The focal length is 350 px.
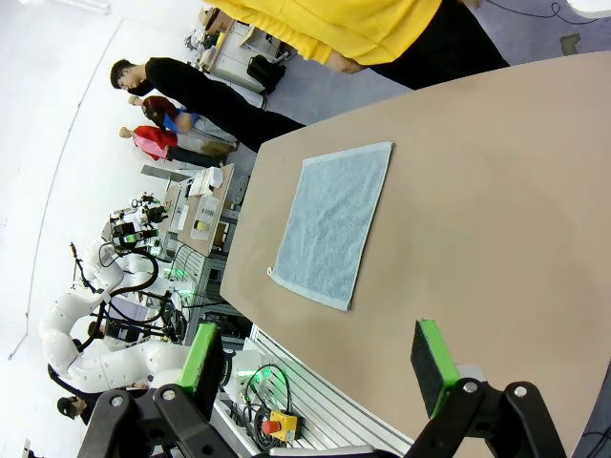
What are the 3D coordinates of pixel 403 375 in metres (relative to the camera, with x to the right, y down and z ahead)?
(0.149, 0.218, 0.491)

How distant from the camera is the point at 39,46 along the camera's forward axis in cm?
316.4

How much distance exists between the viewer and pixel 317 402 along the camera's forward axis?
33.07 inches

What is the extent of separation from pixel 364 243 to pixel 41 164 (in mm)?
4596

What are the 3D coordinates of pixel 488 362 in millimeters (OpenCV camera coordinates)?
(234, 165, 383)

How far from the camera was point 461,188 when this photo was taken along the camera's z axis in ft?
1.62

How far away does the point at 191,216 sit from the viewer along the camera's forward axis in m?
2.47

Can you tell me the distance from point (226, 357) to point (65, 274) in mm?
3904

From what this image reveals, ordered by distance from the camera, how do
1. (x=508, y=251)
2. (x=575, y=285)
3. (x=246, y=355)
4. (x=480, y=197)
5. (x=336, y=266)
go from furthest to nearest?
(x=246, y=355), (x=336, y=266), (x=480, y=197), (x=508, y=251), (x=575, y=285)

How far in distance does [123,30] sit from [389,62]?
4.77 m

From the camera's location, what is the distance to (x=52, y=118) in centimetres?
346.0

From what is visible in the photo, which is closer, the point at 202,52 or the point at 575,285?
the point at 575,285

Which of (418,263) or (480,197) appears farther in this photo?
(418,263)

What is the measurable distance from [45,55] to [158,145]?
7.417ft

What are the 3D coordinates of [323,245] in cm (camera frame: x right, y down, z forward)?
(3.6, 2.6, 77.1)

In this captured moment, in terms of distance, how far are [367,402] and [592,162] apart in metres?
0.50

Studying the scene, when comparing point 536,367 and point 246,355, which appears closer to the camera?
point 536,367

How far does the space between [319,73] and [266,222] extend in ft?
8.61

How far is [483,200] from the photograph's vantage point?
0.46m

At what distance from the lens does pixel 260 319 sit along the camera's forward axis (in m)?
0.93

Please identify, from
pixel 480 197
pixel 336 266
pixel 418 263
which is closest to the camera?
pixel 480 197

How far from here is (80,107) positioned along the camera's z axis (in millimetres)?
3661

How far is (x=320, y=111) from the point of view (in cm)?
292.7
